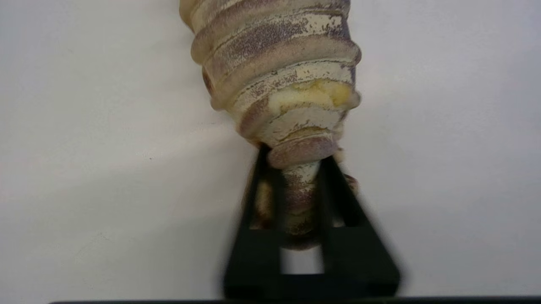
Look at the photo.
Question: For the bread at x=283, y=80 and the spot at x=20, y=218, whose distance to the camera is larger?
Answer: spot at x=20, y=218

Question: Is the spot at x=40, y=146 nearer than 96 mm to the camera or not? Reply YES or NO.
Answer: NO

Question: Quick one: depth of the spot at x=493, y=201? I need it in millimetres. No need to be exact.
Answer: 155

